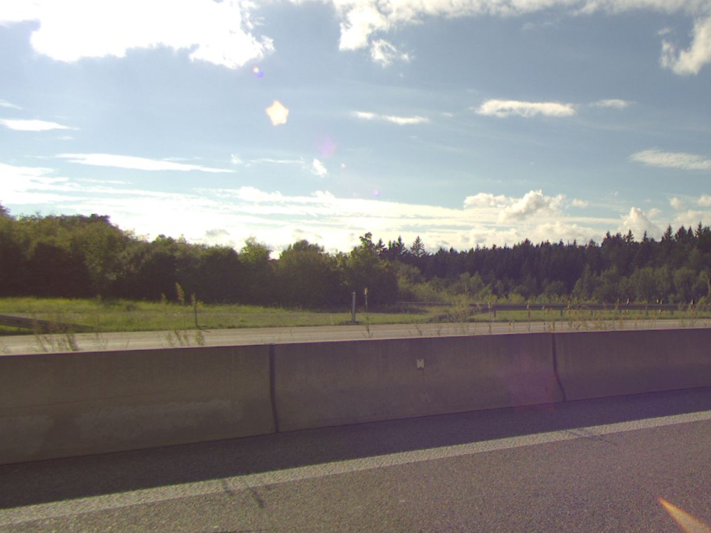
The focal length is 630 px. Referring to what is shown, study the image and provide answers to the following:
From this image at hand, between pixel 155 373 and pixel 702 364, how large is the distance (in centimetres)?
721

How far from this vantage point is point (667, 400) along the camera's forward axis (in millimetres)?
6911

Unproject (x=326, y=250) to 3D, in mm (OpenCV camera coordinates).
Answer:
(-1759, -989, 42214)

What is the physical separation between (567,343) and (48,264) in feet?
143

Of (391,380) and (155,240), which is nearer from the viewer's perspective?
(391,380)

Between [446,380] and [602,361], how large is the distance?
239cm

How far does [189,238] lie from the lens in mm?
43257

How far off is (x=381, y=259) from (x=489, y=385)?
33.0 meters

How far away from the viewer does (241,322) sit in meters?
22.1

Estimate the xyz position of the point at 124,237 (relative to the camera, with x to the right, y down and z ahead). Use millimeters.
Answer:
(-16120, -1966, 48032)

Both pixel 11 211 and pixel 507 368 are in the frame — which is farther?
pixel 11 211

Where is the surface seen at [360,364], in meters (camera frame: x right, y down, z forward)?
(0.07, 0.98, 6.60)

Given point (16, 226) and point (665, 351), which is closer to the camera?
point (665, 351)

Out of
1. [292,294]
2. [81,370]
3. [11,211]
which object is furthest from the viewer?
[11,211]

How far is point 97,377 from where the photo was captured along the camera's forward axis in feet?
18.9

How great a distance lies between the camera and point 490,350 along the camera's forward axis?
23.8 feet

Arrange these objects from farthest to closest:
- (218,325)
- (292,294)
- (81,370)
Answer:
(292,294) > (218,325) > (81,370)

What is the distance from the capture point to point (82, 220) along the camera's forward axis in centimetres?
4622

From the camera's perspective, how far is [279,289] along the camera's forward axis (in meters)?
41.1

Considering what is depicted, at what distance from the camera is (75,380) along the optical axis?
5.70 metres

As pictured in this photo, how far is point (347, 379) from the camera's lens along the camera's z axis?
6.54m

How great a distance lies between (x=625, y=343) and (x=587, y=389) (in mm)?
1036

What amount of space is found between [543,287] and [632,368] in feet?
176
